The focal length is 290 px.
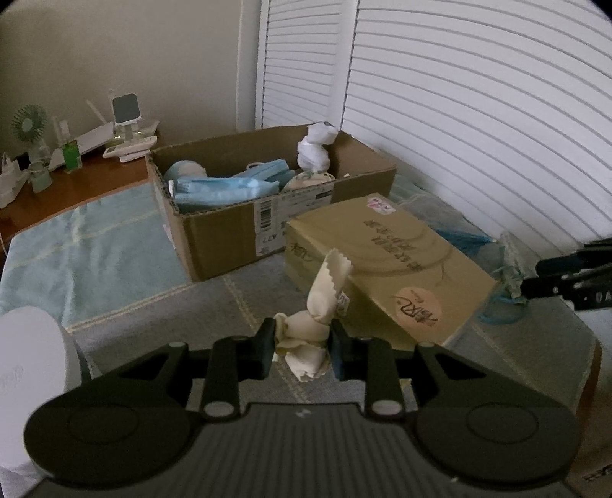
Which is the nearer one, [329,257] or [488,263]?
[329,257]

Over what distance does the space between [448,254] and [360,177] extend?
0.365 feet

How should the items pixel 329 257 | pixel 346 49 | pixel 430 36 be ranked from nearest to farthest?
pixel 329 257, pixel 430 36, pixel 346 49

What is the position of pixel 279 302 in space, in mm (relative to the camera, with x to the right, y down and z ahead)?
(-18, 35, 218)

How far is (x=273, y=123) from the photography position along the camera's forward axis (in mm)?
799

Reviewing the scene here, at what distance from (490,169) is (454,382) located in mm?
341

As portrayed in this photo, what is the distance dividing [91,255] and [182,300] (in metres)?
0.129

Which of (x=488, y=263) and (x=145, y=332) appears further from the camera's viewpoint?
(x=488, y=263)

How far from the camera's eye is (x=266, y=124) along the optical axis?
838 mm

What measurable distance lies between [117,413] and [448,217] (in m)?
0.366

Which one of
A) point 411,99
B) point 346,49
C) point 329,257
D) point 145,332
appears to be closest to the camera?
point 329,257

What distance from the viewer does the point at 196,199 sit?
0.647 ft

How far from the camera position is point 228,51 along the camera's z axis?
0.700 meters

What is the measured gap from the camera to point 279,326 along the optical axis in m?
0.130

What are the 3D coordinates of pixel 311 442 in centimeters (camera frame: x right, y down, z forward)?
(0.2, 3.7, 4.9)

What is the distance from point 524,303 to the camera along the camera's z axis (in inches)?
9.01

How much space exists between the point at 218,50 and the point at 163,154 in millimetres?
692

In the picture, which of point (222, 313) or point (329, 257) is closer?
point (329, 257)

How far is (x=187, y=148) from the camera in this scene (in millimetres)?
270

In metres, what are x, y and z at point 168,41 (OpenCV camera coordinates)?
(-0.391, -0.626, 0.579)

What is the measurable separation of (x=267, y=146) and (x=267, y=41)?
61.7 cm

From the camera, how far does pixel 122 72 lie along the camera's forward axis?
0.561 metres

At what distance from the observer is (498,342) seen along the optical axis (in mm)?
196
